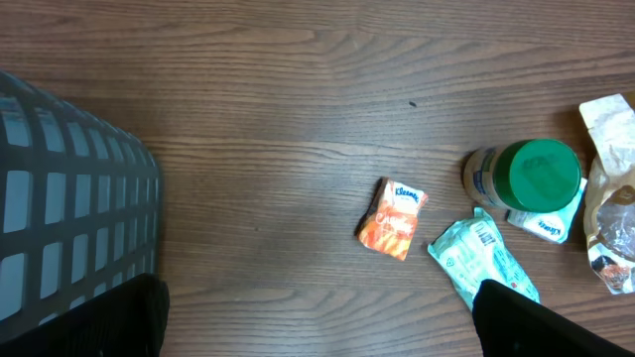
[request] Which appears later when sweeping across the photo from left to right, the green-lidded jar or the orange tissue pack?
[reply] the green-lidded jar
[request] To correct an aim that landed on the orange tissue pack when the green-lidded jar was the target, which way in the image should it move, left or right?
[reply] right
